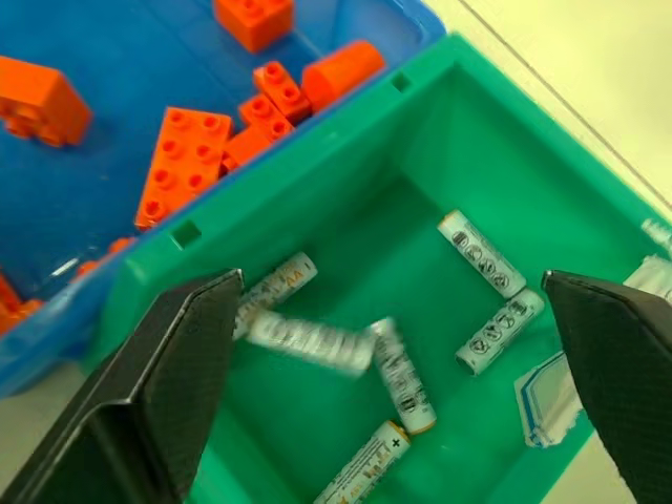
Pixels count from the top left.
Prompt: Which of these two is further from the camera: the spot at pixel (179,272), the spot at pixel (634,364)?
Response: the spot at pixel (179,272)

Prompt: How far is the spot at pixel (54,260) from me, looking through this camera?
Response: 18.4 centimeters

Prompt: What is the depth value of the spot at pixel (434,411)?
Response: 19.1 centimeters

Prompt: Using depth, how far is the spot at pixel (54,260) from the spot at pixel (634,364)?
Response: 21.0 centimeters

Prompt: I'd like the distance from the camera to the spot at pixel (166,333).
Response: 6.5 centimeters

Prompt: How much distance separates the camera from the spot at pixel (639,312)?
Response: 6.9 centimeters

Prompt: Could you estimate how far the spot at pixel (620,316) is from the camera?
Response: 7.2 centimeters

